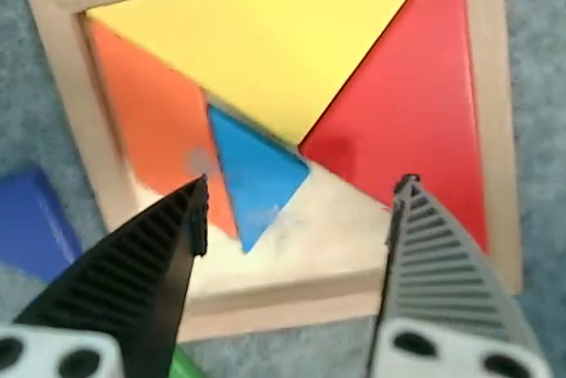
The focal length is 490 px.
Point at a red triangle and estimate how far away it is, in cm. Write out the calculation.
Pixel: (402, 118)
Opposite edges: (331, 105), (472, 92)
Apparent size = √((472 − 331)² + (105 − 92)²) = 142 px
Physical size ≈ 3.8 cm
Distance = focal length × physical size ÷ apparent size = 490 × 3.8 ÷ 142 = 13.1 cm
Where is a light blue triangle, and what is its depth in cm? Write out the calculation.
Pixel: (262, 174)
Opposite edges: (225, 180), (300, 159)
Apparent size = √((300 − 225)² + (180 − 159)²) = 78 px
Physical size ≈ 2.3 cm
Distance = focal length × physical size ÷ apparent size = 490 × 2.3 ÷ 78 = 14.4 cm
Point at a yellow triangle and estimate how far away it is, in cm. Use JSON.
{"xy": [272, 39], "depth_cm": 13.0}
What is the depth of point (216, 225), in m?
0.15
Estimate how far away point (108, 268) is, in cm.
9.5
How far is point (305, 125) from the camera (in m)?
0.14
